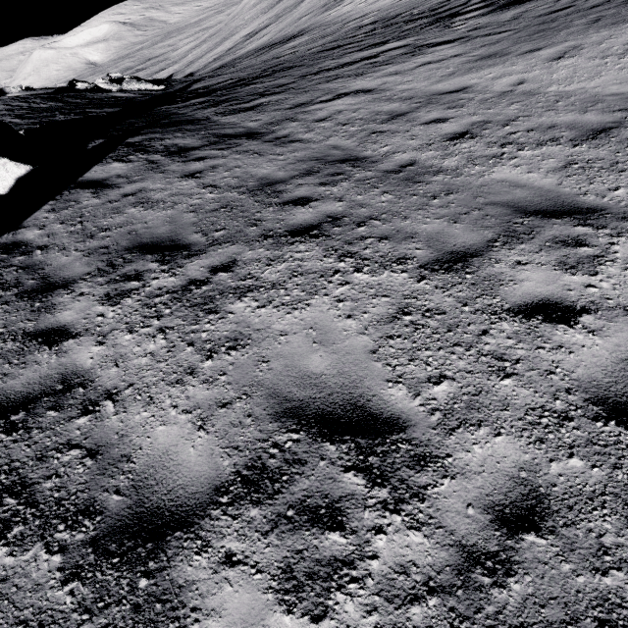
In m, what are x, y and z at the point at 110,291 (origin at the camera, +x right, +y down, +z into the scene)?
(-2.93, -0.32, 4.51)

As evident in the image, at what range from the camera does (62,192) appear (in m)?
7.48

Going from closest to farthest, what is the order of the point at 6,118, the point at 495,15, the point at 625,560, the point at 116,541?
1. the point at 625,560
2. the point at 116,541
3. the point at 495,15
4. the point at 6,118

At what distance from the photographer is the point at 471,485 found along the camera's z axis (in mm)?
2373

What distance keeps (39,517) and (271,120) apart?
10666mm

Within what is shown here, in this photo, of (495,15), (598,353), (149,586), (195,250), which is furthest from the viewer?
(495,15)

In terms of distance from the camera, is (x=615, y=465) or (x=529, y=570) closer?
(x=529, y=570)

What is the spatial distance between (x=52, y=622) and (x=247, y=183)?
657cm

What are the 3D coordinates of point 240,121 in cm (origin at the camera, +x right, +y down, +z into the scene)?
(-244, -643, 1048)

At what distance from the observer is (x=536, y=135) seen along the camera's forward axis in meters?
5.72

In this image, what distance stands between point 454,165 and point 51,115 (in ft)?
63.2

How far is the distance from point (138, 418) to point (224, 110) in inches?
494

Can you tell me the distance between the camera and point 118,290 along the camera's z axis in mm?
4500

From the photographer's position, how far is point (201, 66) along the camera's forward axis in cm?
4931

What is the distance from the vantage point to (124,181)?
7.55 meters

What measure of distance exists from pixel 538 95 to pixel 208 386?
882 centimetres

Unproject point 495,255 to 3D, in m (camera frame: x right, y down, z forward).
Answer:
(2.23, -0.72, 3.87)

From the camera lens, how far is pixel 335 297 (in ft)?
12.5

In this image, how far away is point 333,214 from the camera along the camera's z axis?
16.8ft

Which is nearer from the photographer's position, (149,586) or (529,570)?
(529,570)

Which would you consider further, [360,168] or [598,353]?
[360,168]

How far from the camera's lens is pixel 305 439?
277 centimetres

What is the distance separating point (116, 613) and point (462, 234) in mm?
5045
